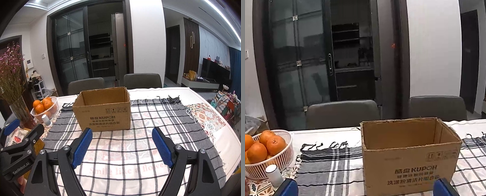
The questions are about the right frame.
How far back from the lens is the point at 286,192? 3.2 in.
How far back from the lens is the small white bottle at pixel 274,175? 14.7 in.
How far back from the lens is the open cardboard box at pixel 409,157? 12.6 in.
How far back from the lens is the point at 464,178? 15.1 in.
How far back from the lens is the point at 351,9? 126.5 in.
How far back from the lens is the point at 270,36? 59.4 in.
